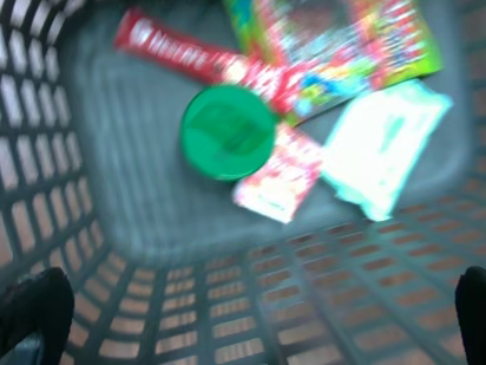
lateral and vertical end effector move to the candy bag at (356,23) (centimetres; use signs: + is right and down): 7.4, -2.9
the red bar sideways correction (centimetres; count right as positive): -8.2
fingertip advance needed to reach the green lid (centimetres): 16.6
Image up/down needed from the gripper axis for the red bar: up
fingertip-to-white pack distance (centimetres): 26.6
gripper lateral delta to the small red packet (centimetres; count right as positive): 1.0
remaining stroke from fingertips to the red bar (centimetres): 24.5
